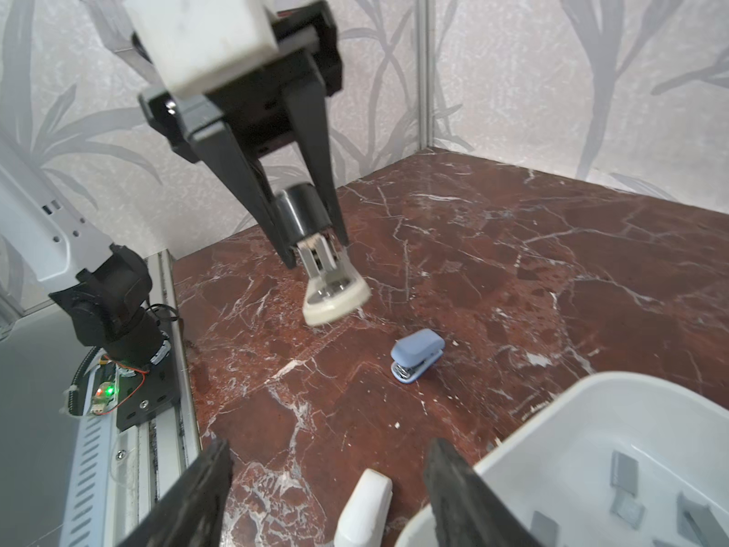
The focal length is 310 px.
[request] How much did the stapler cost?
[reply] Can't tell from the photo.
[request] Tell me if the surface at <462, 475> is farther away than the surface at <260, 488>.
[reply] No
[request] Of the two, the surface at <582, 479> and the surface at <196, 100>, which is closest to the camera?
[reply] surface at <196, 100>
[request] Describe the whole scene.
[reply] A robot arm with dark gripper fingers holds an object with a dark top and a pale round base above a reddish-brown, marble-patterned tabletop. A small blue stapler, a white object and a white tub with grey pieces are on the table. Pale panels with a leaf pattern stand behind it.
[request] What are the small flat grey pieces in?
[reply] The small flat grey pieces are in the white container.
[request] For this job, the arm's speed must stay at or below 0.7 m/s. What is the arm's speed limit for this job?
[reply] The arm's speed limit is 0.7 m/s.
[request] Give the 3D distance separating the surface at <462, 475> and the small blue stapler at <416, 355>. Measure in centimeters. A rough figure will do. Just the number.
[reply] 24
